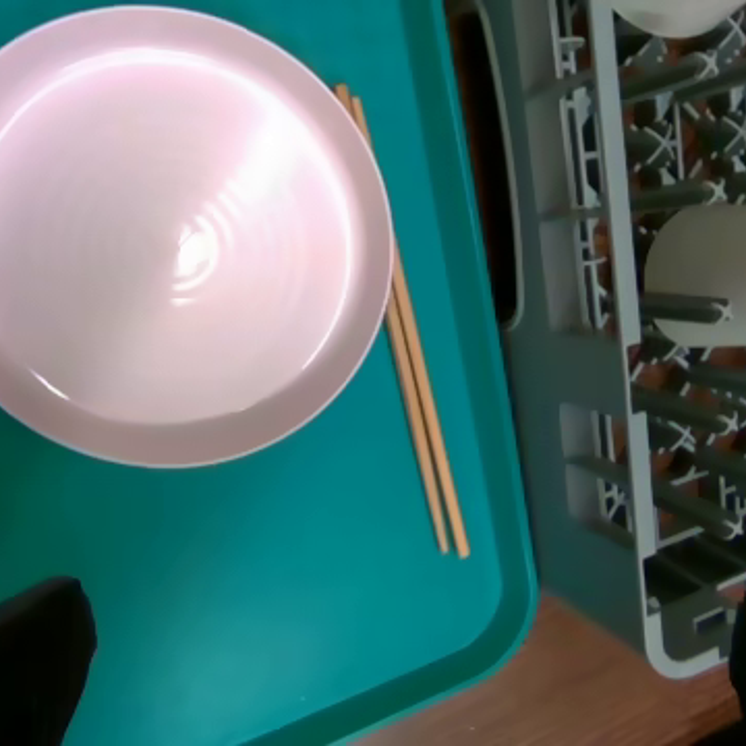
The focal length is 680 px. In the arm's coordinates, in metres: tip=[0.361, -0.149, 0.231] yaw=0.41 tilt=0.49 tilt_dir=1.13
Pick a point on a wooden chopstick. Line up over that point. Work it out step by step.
Wooden chopstick: at (409, 361)
Spot straight below the gripper: (226, 381)
Offset right in the picture ≈ 0.089 m
Offset up in the picture ≈ 0.006 m
Picture right, in the arm's axes = (cos(yaw), sin(yaw)) = (cos(0.41), sin(0.41)) = (0.917, 0.399)
Picture up, in the arm's axes = (-sin(yaw), cos(yaw)) = (-0.399, 0.917)
Move = offset right × picture right + offset up × picture up = 0.089 × (0.917, 0.399) + 0.006 × (-0.399, 0.917) = (0.079, 0.041) m
Target = tip + move = (0.361, -0.149) + (0.079, 0.041) = (0.440, -0.108) m
Distance to move = √(0.079² + 0.041²) = 0.089 m
Lined up to begin with (within 0.02 m)? 0.089 ≥ 0.02, so no
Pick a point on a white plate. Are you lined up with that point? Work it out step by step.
White plate: at (152, 218)
Spot straight below the gripper: (226, 381)
Offset right in the picture ≈ -0.029 m
Offset up in the picture ≈ 0.071 m
Picture right, in the arm's axes = (cos(yaw), sin(yaw)) = (cos(0.41), sin(0.41)) = (0.917, 0.399)
Picture up, in the arm's axes = (-sin(yaw), cos(yaw)) = (-0.399, 0.917)
Move = offset right × picture right + offset up × picture up = -0.029 × (0.917, 0.399) + 0.071 × (-0.399, 0.917) = (-0.055, 0.054) m
Target = tip + move = (0.361, -0.149) + (-0.055, 0.054) = (0.306, -0.095) m
Distance to move = √((-0.055)² + 0.054²) = 0.077 m
Lined up (within 0.02 m)? 0.077 ≥ 0.02, so no
